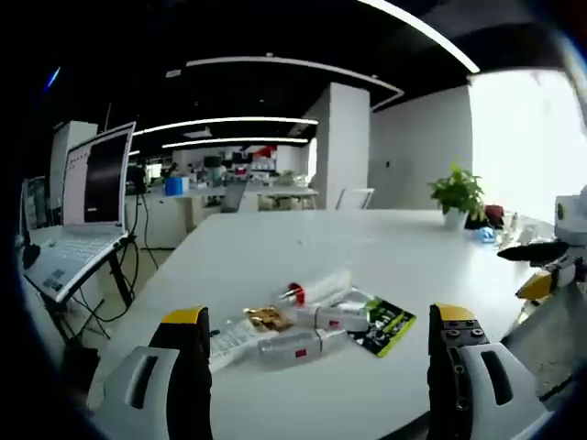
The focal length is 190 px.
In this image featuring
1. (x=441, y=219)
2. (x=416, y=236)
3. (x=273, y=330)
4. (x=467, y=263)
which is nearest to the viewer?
(x=273, y=330)

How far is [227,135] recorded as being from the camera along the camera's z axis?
4930 millimetres

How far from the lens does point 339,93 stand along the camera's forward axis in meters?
2.394

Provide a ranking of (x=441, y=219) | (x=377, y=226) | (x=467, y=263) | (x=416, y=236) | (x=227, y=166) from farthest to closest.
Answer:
(x=227, y=166), (x=441, y=219), (x=377, y=226), (x=416, y=236), (x=467, y=263)

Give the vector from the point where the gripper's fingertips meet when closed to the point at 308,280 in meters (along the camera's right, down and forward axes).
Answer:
(-0.007, 0.072, 0.306)

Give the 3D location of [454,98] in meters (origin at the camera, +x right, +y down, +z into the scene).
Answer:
(1.853, -1.668, 1.606)

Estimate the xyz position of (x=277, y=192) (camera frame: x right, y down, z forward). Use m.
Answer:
(-0.477, -0.460, 2.571)

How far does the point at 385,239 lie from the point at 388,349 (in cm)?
53.1

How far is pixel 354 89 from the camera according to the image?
241.3cm

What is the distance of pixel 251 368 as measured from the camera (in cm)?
19.4

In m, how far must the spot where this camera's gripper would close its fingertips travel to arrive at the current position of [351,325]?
0.182

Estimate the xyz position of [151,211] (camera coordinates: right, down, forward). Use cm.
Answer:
(-220.7, -20.3, 197.9)

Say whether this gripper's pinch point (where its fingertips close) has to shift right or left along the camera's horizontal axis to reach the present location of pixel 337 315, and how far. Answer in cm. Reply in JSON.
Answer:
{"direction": "right", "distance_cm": 3.9}

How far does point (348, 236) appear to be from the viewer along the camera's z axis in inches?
29.35

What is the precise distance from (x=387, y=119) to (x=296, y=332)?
360.0 centimetres

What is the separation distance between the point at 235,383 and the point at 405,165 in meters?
3.152

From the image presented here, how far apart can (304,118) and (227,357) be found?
471.2cm

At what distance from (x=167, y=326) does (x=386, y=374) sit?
0.822 feet

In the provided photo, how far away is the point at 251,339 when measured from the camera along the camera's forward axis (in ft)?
0.747

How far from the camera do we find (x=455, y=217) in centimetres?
83.3

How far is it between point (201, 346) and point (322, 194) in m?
3.038

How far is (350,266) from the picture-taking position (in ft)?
1.643

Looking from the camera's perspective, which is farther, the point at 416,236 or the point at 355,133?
the point at 355,133

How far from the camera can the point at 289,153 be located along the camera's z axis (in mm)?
5378

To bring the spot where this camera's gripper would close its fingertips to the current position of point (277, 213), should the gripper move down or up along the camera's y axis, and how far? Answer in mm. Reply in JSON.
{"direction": "up", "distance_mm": 126}

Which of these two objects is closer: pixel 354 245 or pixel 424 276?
pixel 424 276

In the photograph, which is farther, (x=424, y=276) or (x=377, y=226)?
(x=377, y=226)
